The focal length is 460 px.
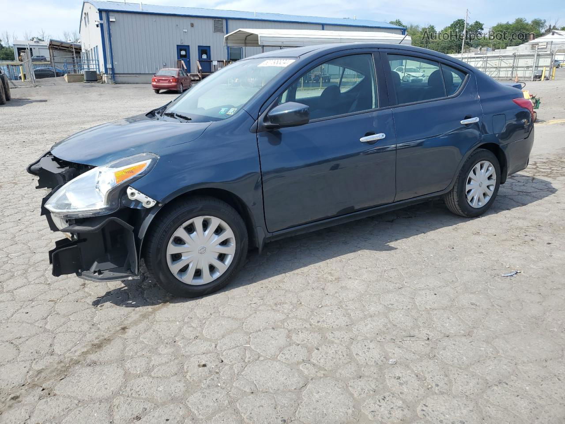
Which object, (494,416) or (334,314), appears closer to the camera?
(494,416)

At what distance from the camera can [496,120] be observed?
186 inches

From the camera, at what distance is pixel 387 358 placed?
264 cm

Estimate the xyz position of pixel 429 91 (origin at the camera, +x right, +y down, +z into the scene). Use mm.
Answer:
(1395, -1140, 4383)

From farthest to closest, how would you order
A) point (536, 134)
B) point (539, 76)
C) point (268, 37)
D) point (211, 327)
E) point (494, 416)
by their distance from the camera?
1. point (539, 76)
2. point (268, 37)
3. point (536, 134)
4. point (211, 327)
5. point (494, 416)

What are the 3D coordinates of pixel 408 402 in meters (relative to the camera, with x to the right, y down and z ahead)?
(0.63, 0.95, 2.30)

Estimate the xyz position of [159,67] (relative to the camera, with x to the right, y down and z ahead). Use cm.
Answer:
(-953, -1117, 3584)

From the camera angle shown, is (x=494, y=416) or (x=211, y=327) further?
(x=211, y=327)

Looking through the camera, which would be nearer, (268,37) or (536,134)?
(536,134)

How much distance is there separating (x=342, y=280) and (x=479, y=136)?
2.18m

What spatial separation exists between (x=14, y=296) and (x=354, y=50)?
11.1 feet

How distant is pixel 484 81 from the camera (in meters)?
4.77

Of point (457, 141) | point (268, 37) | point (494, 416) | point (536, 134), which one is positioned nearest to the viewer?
point (494, 416)

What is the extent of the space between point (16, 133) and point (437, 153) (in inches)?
439

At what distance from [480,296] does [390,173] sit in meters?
1.30

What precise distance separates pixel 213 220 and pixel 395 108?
196 centimetres

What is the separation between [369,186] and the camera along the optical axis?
157 inches

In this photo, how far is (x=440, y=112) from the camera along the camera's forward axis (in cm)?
435

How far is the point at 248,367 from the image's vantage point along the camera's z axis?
8.51ft

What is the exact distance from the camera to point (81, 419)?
2240 millimetres

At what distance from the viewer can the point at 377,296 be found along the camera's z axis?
335 centimetres

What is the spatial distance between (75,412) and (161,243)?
1.16m

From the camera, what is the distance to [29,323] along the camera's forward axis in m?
3.10
